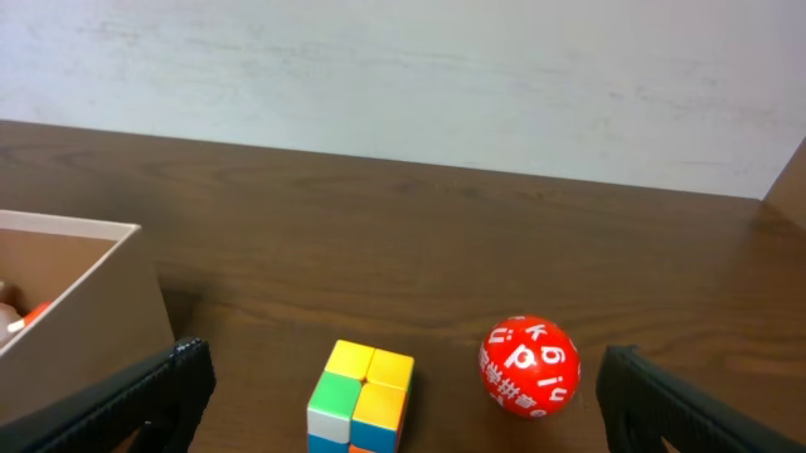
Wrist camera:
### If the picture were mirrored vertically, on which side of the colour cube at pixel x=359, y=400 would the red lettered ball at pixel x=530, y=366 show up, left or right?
Right

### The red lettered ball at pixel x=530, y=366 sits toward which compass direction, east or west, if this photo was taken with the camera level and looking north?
East

